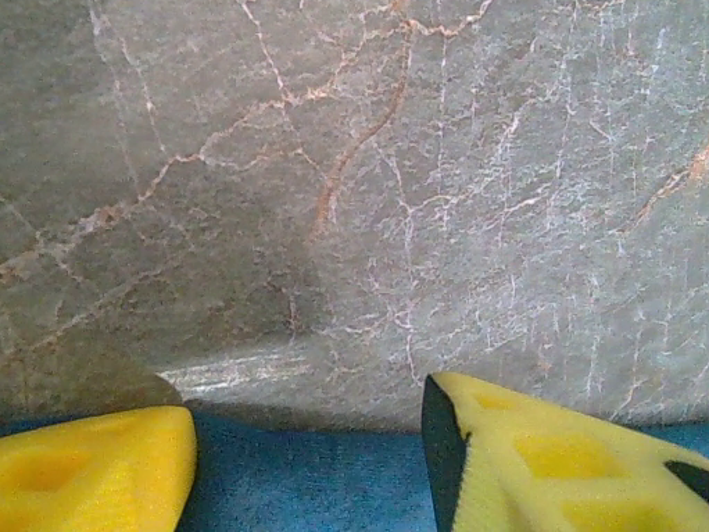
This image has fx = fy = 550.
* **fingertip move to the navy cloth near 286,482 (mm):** 1 left, 14 down, 5 back
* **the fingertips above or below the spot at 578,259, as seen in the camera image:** below
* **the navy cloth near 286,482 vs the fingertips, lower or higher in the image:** lower
